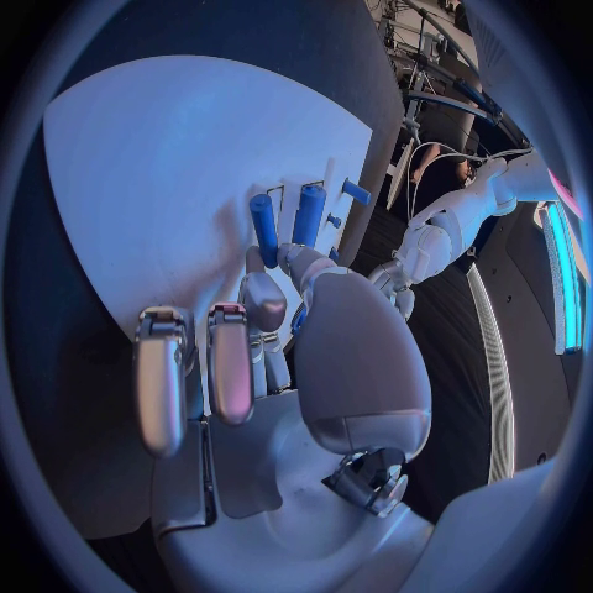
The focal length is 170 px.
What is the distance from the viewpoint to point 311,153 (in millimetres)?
142

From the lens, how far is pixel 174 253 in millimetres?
85

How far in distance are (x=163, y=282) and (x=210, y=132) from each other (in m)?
0.076

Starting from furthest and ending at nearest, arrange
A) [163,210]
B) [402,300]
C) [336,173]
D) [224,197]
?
[402,300]
[336,173]
[224,197]
[163,210]

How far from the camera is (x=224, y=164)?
0.084 m

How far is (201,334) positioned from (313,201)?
136 millimetres

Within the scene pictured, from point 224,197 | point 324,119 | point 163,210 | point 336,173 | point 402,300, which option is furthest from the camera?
point 402,300

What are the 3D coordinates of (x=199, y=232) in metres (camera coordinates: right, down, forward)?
(-0.059, -0.032, 0.093)

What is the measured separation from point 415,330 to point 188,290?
1.381m

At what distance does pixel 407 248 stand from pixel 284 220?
287 millimetres

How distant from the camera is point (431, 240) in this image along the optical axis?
24.6 centimetres

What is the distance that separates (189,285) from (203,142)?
75mm

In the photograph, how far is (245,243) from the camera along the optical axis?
0.132m

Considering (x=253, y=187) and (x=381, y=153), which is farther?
(x=381, y=153)

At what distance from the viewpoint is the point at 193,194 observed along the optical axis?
3.08 inches

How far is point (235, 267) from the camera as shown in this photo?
0.135 metres

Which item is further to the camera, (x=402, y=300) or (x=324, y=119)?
(x=402, y=300)

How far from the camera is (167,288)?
89 millimetres

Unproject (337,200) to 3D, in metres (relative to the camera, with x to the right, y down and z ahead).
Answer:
(0.072, -0.121, 0.240)

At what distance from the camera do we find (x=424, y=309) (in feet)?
3.808

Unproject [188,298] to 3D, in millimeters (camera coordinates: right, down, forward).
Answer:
(-76, 1, 107)

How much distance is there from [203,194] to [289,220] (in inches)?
3.12

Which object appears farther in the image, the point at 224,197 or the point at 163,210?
the point at 224,197
